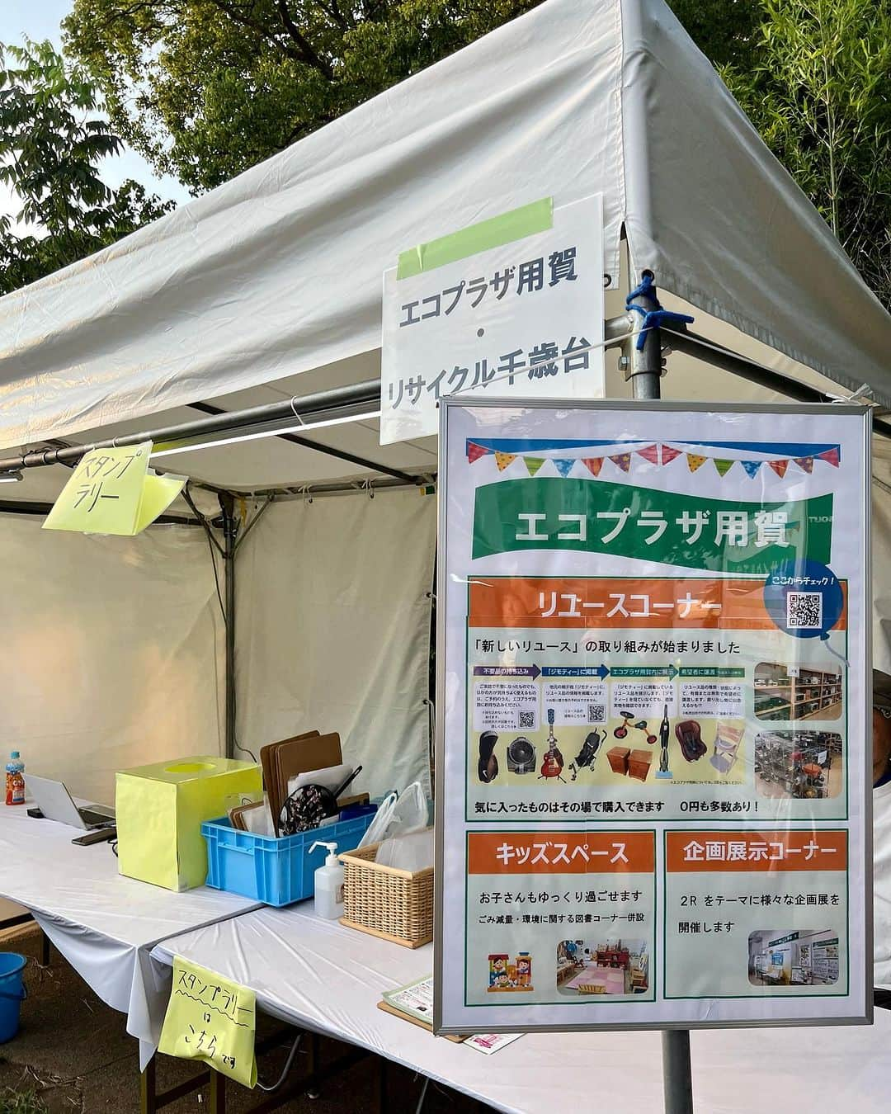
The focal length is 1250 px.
Does the paper on table at pixel (210, 1021) have a width larger than 0.11m?
yes
Does the wicker basket have a width larger than 0.2m?
yes
Tell me the actual length of the yellow cardboard box. Measure in m. Reply in plain English.
The length of the yellow cardboard box is about 0.40m.
In terms of depth, which comes first from the camera: the paper on table at pixel (210, 1021) or the blue plastic crate? Reply in plain English.
Checking the paper on table at pixel (210, 1021) against the blue plastic crate, the one with less depth is the paper on table.
The paper on table at pixel (210, 1021), length end to end, in m? Reply in plain English.
Lengthwise, the paper on table at pixel (210, 1021) comes in at around 0.31m.
